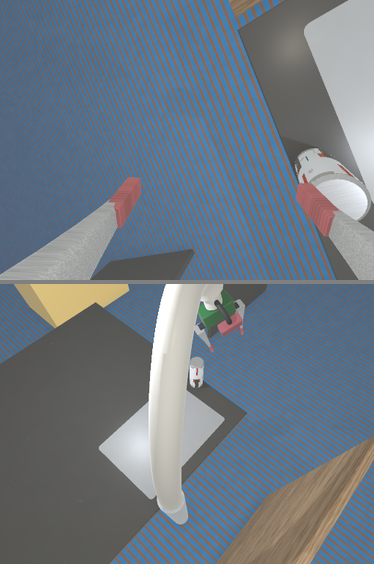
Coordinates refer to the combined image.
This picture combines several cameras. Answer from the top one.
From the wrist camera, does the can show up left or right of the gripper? right
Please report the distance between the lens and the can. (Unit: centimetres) about 18.4 cm
